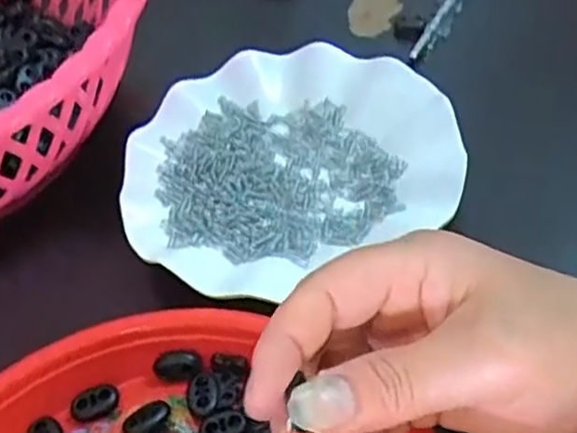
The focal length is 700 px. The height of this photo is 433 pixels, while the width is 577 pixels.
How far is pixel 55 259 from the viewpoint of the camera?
0.409 meters

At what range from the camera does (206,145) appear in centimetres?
39.6

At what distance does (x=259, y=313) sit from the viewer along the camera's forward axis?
12.60 inches

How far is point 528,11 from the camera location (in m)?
0.616

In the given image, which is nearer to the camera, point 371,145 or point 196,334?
point 196,334

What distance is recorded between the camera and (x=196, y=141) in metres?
0.399

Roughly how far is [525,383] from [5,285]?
0.302m

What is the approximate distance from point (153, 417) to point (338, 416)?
124mm

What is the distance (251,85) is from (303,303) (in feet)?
0.752

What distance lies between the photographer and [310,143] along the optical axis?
1.317ft

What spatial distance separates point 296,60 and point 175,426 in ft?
0.747

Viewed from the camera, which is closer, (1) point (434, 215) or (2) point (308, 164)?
(1) point (434, 215)

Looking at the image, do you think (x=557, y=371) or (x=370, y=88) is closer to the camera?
(x=557, y=371)

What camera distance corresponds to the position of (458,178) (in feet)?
1.150

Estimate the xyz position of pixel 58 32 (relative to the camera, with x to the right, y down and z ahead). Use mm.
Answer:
(-140, -112, 435)

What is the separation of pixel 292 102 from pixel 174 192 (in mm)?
92

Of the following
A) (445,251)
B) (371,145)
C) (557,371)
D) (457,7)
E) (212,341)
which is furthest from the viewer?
(457,7)

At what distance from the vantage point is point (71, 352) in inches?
12.39

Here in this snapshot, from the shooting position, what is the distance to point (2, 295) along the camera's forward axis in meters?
0.403

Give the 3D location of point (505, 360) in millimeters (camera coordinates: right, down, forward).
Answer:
(64, 43, 205)

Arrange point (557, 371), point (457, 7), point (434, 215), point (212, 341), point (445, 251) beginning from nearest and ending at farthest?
point (557, 371), point (445, 251), point (212, 341), point (434, 215), point (457, 7)

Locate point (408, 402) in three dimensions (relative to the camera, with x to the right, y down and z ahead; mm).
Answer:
(36, 56, 210)
